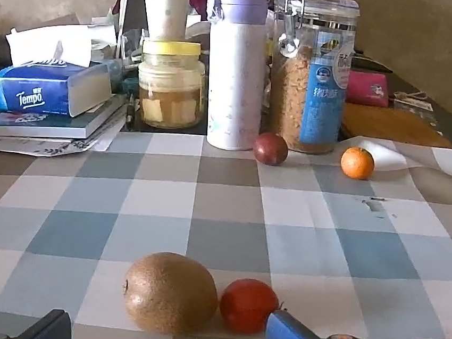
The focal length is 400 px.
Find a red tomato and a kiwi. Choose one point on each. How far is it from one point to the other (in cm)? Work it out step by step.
Red tomato: at (249, 300), depth ≈ 22.6 cm
Kiwi: at (169, 291), depth ≈ 21.3 cm
Difference across the image ≈ 4.7 cm
Depth difference = 22.6 − 21.3 = 1.3 cm
Total distance = √(difference across the image² + depth difference²) = √(4.7² + 1.3²) = 4.9 cm
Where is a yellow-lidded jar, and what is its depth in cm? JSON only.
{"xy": [172, 70], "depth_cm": 47.1}
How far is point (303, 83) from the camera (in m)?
0.407
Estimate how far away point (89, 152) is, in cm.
45.8
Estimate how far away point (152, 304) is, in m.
0.213
